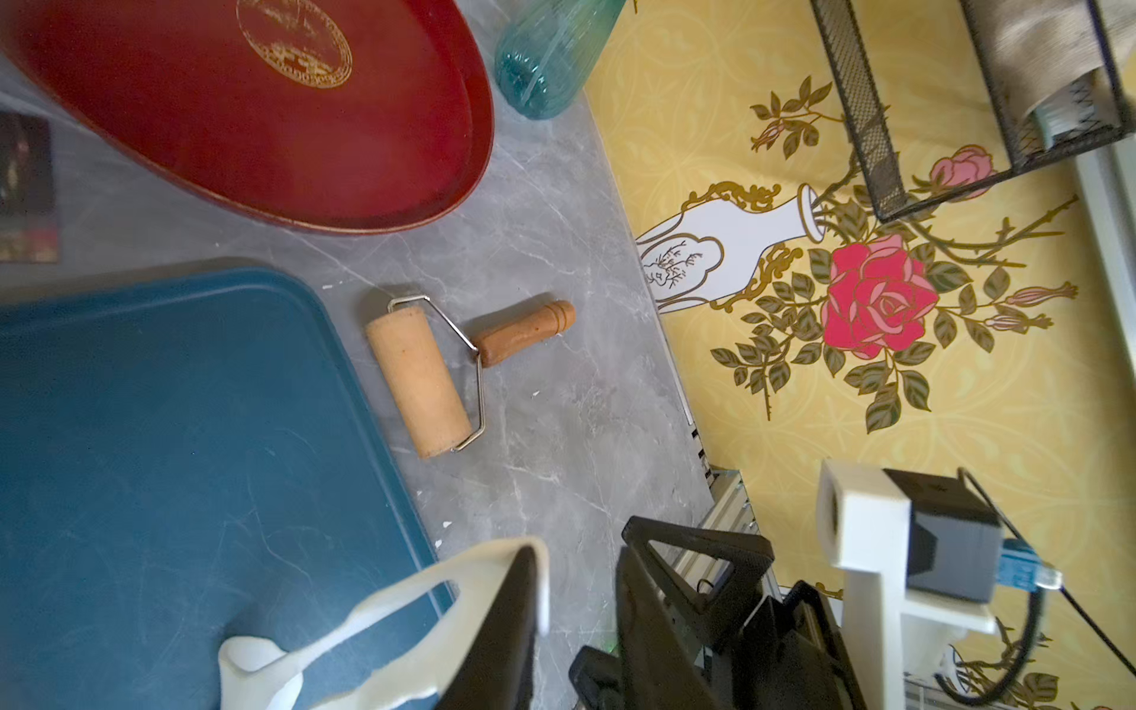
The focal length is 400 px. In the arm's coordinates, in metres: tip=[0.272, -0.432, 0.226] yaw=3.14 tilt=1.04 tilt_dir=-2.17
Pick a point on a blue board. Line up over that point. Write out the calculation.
Blue board: pixel (207, 509)
Where the gripper would land: (330, 519)
Gap right in the image ≈ -0.058 m
Gap up in the image ≈ 0.007 m
Image right, in the arm's axes = (cos(yaw), sin(yaw)) = (cos(3.14), sin(3.14)) = (-1.000, 0.002)
Image up, in the arm's axes = (-sin(yaw), cos(yaw)) = (-0.002, -1.000)
Move = gap right × image right + gap up × image up = -0.058 × (-1.000, 0.002) + 0.007 × (-0.002, -1.000) = (0.058, -0.007) m
Target = tip + move = (0.272, -0.432) + (0.058, -0.007) = (0.330, -0.439) m
Length of the move = √(0.058² + (-0.007)²) = 0.058 m
Already lined up (within 0.02 m)? 0.058 ≥ 0.02, so no
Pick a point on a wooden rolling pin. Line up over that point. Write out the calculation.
Wooden rolling pin: pixel (503, 341)
Where the gripper would land: (330, 519)
Gap right in the image ≈ 0.100 m
Gap up in the image ≈ 0.124 m
Image right, in the arm's axes = (cos(yaw), sin(yaw)) = (cos(3.14), sin(3.14)) = (-1.000, 0.002)
Image up, in the arm's axes = (-sin(yaw), cos(yaw)) = (-0.002, -1.000)
Move = gap right × image right + gap up × image up = 0.100 × (-1.000, 0.002) + 0.124 × (-0.002, -1.000) = (-0.100, -0.124) m
Target = tip + move = (0.272, -0.432) + (-0.100, -0.124) = (0.172, -0.556) m
Length of the move = √((-0.100)² + (-0.124)²) = 0.159 m
Already lined up (within 0.02 m)? 0.159 ≥ 0.02, so no
